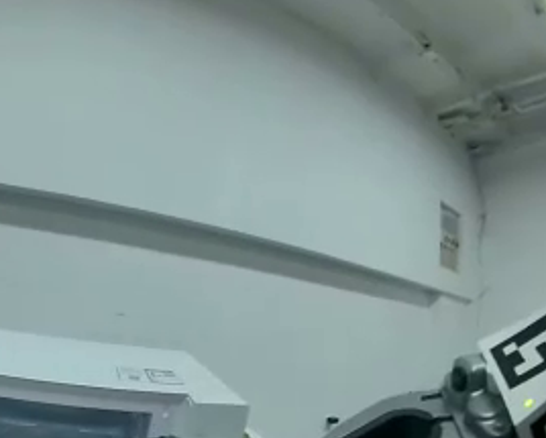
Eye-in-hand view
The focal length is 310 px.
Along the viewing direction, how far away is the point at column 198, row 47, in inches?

Roughly 65.9 inches from the viewpoint.

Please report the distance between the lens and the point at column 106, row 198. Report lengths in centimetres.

The camera is 124.3 centimetres from the point at column 106, row 198.

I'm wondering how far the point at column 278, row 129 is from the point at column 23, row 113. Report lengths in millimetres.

I get 1347 millimetres.

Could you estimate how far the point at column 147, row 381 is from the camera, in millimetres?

Estimated at 352 millimetres.

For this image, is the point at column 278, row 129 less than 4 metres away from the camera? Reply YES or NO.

YES.

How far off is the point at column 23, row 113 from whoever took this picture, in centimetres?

108.6 centimetres from the camera.

